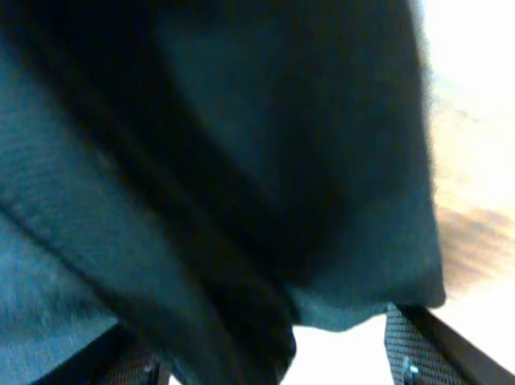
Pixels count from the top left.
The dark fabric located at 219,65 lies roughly 6.1 centimeters from the fingertips.
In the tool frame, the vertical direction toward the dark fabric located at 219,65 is up.
